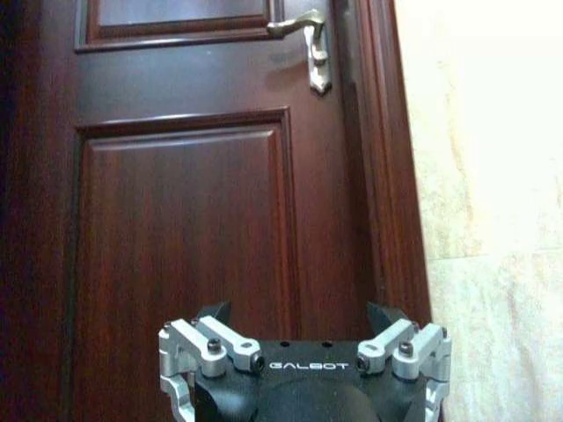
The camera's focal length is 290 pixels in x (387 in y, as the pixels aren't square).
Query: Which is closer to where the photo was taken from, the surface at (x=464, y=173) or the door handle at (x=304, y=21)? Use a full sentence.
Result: Comparing the surface at (x=464, y=173) and the door handle at (x=304, y=21), the smaller distance from the camera belongs to the surface at (x=464, y=173).
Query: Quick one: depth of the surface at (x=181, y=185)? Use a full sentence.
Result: From the lens, the surface at (x=181, y=185) is about 56.8 cm away.
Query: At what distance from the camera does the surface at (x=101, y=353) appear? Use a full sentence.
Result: Measured from the camera, the surface at (x=101, y=353) is 52.2 cm away.
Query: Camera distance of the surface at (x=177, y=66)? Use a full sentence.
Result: From where the picture was taken, the surface at (x=177, y=66) is about 59.9 cm away.
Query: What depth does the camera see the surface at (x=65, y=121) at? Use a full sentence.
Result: From the viewpoint of this photo, the surface at (x=65, y=121) is 57.7 cm away.
